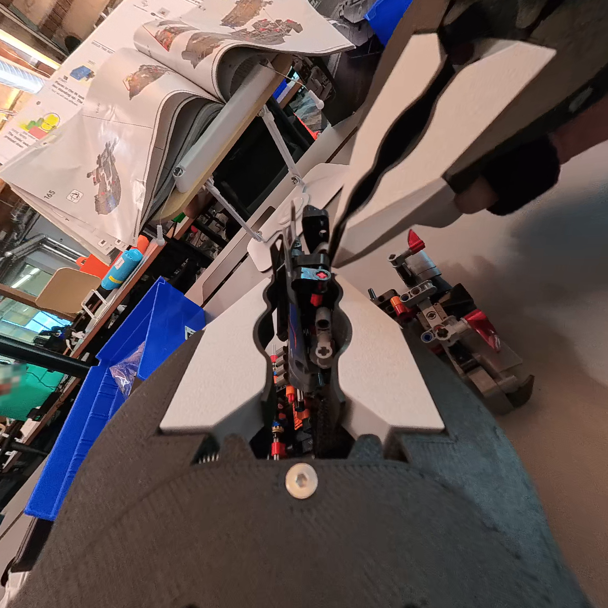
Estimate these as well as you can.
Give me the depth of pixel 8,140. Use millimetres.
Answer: roughly 368mm
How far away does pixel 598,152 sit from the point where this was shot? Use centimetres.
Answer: roughly 17.2cm
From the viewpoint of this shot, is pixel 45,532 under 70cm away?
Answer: yes
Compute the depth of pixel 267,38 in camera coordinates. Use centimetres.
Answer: roughly 35.3cm
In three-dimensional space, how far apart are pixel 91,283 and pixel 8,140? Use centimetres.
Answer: roughly 172.7cm
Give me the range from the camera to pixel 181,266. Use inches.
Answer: roughly 84.7in
